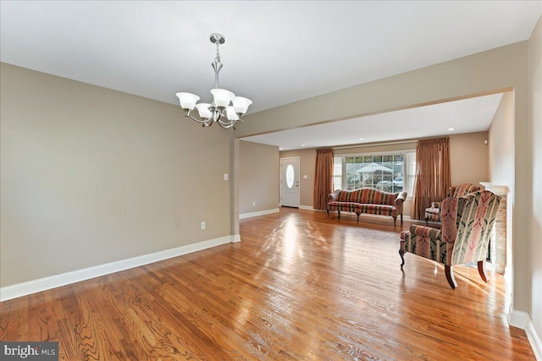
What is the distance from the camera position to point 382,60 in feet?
7.38

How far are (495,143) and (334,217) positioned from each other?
4077 millimetres

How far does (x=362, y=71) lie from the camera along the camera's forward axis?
247 cm

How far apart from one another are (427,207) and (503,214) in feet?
11.5

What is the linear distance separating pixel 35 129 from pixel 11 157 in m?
0.37

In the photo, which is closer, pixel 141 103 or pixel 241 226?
pixel 141 103

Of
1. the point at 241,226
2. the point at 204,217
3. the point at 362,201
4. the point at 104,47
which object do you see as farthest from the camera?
the point at 362,201

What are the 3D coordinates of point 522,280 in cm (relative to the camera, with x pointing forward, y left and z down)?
(191, -215, 85)

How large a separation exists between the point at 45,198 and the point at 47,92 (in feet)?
3.99

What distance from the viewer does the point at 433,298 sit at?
2389mm

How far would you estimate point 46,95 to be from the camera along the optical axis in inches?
101

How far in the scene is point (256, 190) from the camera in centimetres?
750

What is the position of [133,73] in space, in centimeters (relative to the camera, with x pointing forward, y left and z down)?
(258, 158, -123)

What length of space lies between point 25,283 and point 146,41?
2880 mm

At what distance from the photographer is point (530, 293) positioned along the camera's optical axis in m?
1.86

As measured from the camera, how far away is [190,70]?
8.16 feet

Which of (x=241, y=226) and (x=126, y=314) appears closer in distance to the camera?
(x=126, y=314)

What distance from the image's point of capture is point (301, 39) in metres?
1.92

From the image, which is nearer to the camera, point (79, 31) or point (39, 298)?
point (79, 31)

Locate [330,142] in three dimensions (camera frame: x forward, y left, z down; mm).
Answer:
(7203, -1920, -1225)

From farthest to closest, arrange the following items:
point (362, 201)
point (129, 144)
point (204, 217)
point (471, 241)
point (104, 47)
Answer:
point (362, 201) > point (204, 217) > point (129, 144) > point (471, 241) > point (104, 47)

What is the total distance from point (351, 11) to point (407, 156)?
20.4 ft

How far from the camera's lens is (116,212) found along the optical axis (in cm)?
309
